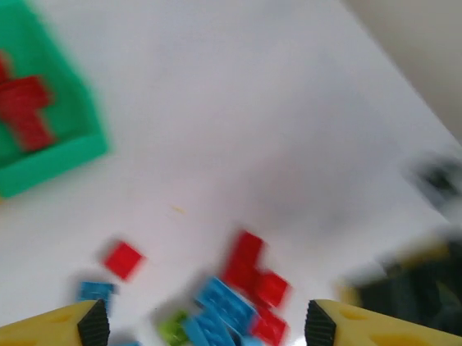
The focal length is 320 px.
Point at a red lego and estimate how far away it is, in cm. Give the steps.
Position in the image: (121, 261)
Edges: (113, 272), (132, 248)
Apparent span = sqrt((132 - 113)**2 + (272 - 248)**2) = 31 px
Actual span ~ 3.1 cm
Depth = focal length * actual span / apparent span = 320 * 3.1 / 31 = 32.0 cm
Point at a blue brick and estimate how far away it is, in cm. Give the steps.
Position in the image: (238, 315)
Edges: (204, 287), (251, 323)
Apparent span = sqrt((251 - 204)**2 + (323 - 287)**2) = 59 px
Actual span ~ 6.4 cm
Depth = focal length * actual span / apparent span = 320 * 6.4 / 59 = 34.7 cm
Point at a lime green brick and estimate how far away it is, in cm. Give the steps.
Position in the image: (171, 331)
Edges: (169, 318), (187, 343)
Apparent span = sqrt((187 - 169)**2 + (343 - 318)**2) = 31 px
Actual span ~ 3.0 cm
Depth = focal length * actual span / apparent span = 320 * 3.0 / 31 = 31.0 cm
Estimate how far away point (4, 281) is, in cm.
31.2
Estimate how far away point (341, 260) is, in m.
0.427
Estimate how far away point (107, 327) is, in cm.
9.7
